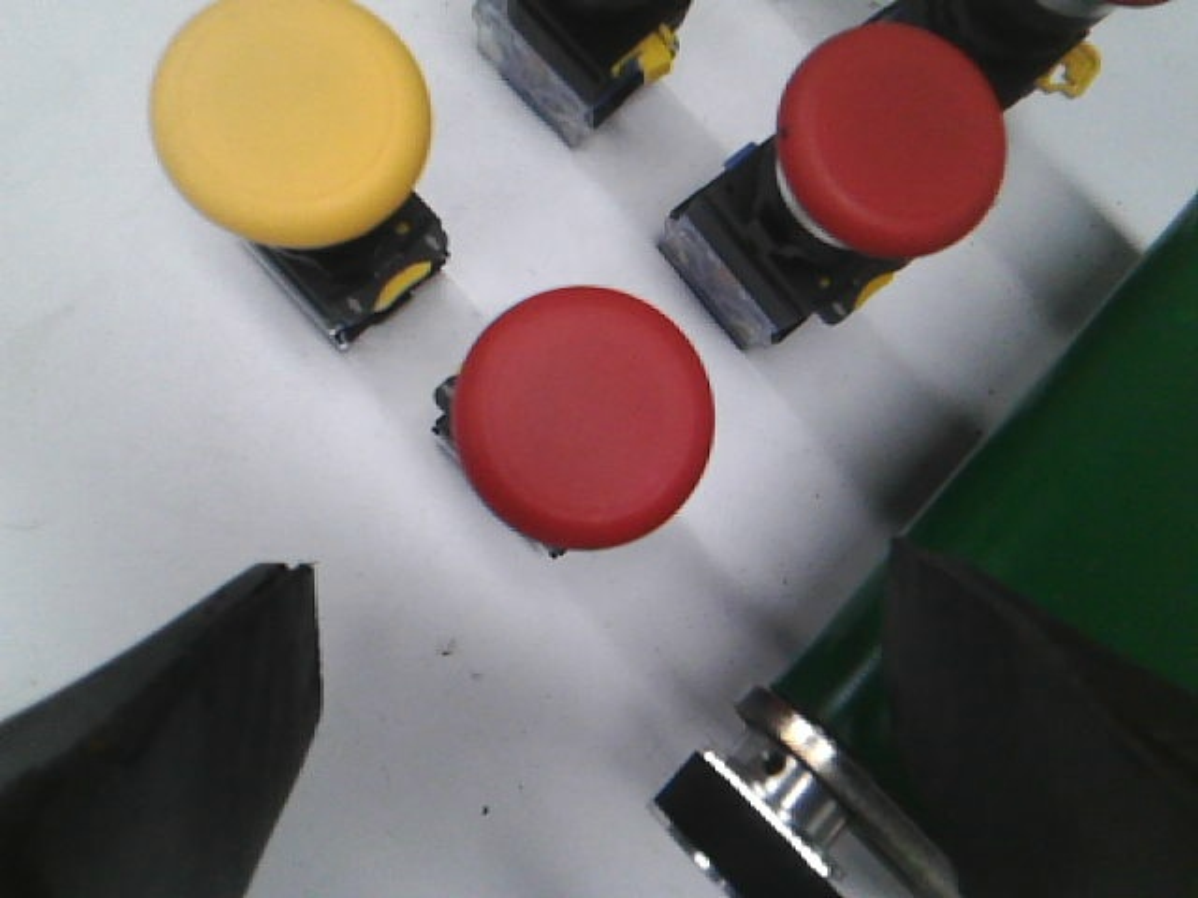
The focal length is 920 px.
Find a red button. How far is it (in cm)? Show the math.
Pixel: (584, 410)
Opposite edges: (491, 325), (675, 509)
Size in pixels = sqrt((675 - 491)^2 + (509 - 325)^2) = 260 px
Real size: about 3.7 cm
Distance = focal length * real size / size in pixels = 920 * 3.7 / 260 = 13.1 cm
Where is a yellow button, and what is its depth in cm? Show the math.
Pixel: (289, 103)
Opposite edges: (152, 124), (429, 124)
Size in pixels = 429 - 152 = 277 px
Real size: about 3.7 cm
Distance = focal length * real size / size in pixels = 920 * 3.7 / 277 = 12.3 cm
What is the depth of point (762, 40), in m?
0.228
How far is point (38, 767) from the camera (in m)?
0.065
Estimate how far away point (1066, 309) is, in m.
0.233
